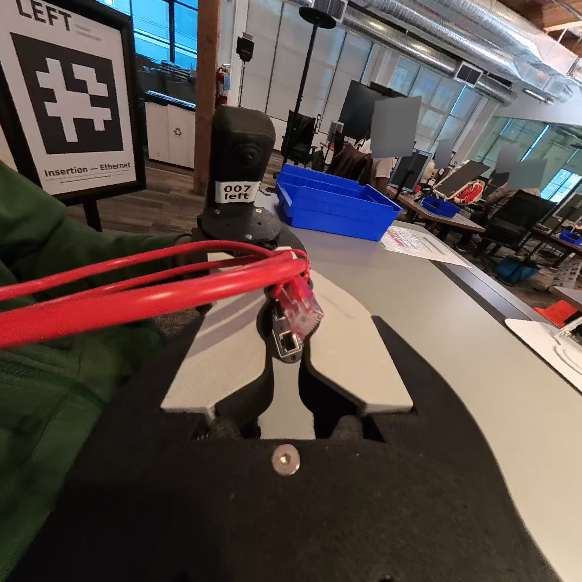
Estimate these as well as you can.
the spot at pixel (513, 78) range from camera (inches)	189.2
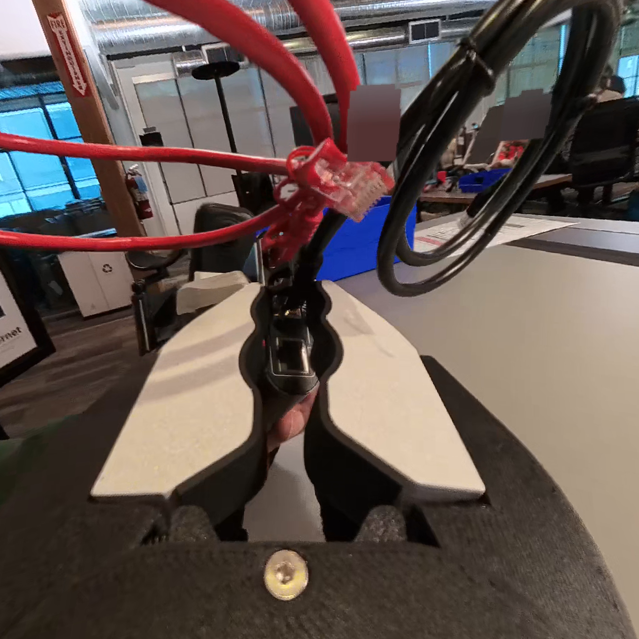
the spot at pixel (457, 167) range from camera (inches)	119.5
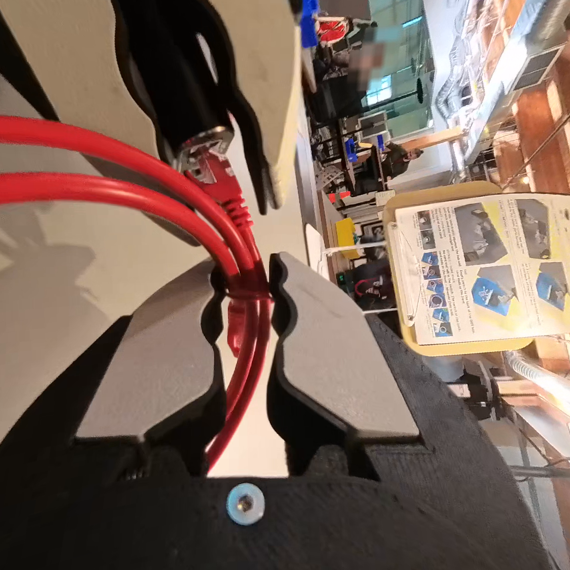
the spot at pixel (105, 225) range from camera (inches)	6.9
